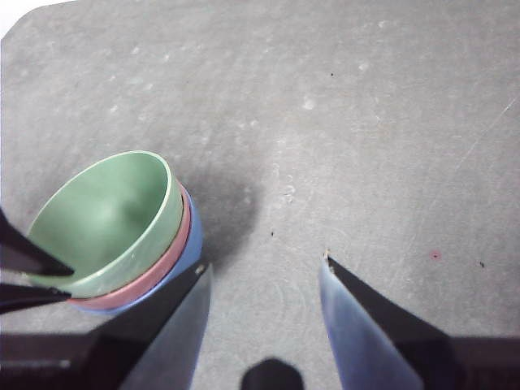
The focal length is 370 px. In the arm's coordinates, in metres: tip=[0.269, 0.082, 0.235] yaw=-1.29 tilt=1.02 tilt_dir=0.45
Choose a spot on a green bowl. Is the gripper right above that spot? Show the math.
Green bowl: at (106, 216)
Where the gripper would land: (329, 377)
Error right in the image ≈ -0.219 m
Error up in the image ≈ 0.153 m
Image right, in the arm's axes = (cos(yaw), sin(yaw)) = (cos(-1.29), sin(-1.29)) = (0.277, -0.961)
Image up, in the arm's axes = (-sin(yaw), cos(yaw)) = (0.961, 0.277)
Move = error right × image right + error up × image up = -0.219 × (0.277, -0.961) + 0.153 × (0.961, 0.277) = (0.086, 0.253) m
Target = tip + move = (0.269, 0.082) + (0.086, 0.253) = (0.355, 0.335) m
Length of the move = √(0.086² + 0.253²) = 0.267 m
Lined up (within 0.02 m)? 0.267 ≥ 0.02, so no
